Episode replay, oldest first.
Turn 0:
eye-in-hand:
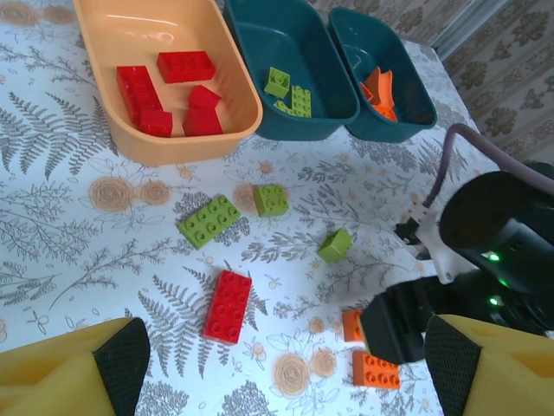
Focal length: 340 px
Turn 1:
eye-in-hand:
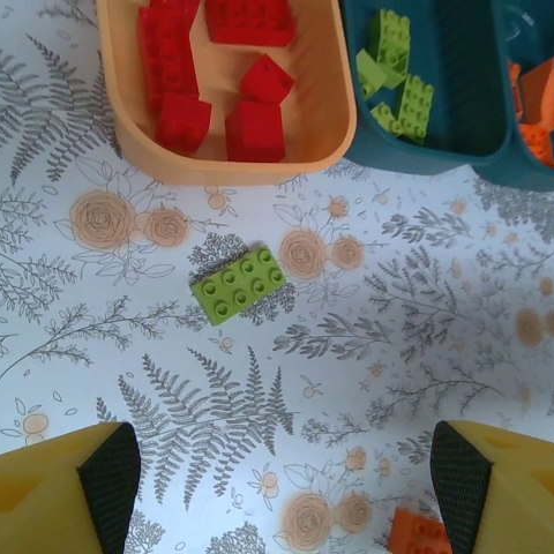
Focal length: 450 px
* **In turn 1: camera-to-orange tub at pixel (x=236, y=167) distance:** 26.5 cm.
